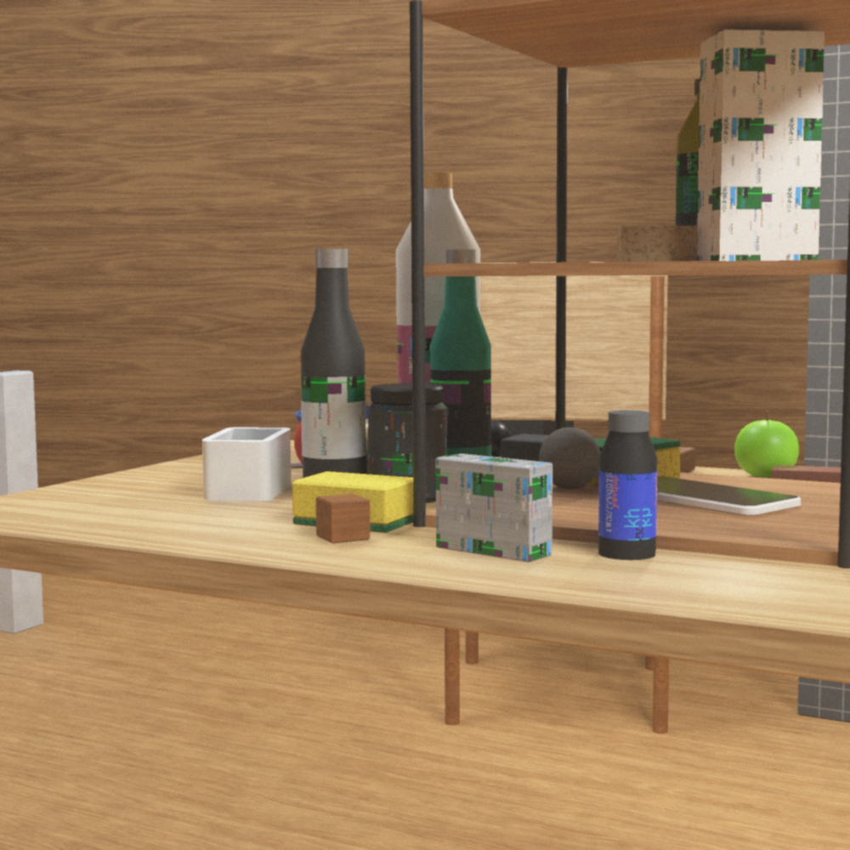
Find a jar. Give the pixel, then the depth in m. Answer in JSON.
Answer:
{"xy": [398, 432], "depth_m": 1.171}

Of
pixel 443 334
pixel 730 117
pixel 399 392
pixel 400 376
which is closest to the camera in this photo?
pixel 730 117

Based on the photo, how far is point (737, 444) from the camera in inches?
51.80

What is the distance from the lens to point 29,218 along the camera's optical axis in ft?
13.200

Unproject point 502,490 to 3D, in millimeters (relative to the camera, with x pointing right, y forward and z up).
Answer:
(57, 952, -47)

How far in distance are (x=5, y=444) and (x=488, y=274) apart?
7.233 ft

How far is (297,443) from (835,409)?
134.6 centimetres

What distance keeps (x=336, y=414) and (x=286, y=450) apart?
10.8 cm

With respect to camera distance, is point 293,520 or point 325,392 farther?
point 325,392

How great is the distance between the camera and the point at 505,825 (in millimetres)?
1969

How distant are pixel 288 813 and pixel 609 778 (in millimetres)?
532

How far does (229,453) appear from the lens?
1205 millimetres

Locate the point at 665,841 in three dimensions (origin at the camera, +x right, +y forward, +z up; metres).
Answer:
(0.352, 1.910, -0.611)

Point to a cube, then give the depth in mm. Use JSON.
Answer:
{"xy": [342, 518], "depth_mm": 1015}

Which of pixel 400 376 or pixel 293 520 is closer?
pixel 293 520

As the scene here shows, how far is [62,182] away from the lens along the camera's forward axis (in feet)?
13.111

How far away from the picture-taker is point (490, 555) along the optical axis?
96.5cm

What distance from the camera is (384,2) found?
380.5 centimetres

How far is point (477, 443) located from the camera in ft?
4.155
